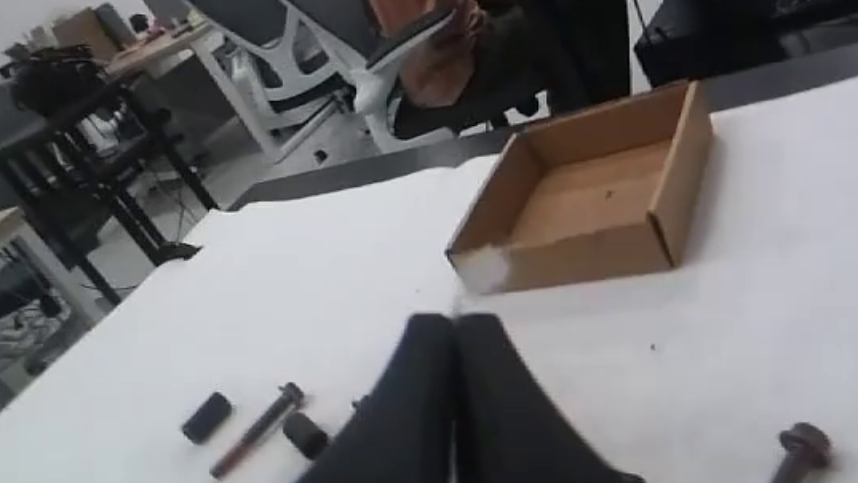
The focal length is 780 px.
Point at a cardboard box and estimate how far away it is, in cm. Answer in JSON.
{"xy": [588, 197], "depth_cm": 57.5}
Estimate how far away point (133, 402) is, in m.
0.668
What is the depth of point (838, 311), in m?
0.373
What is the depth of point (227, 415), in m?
0.566
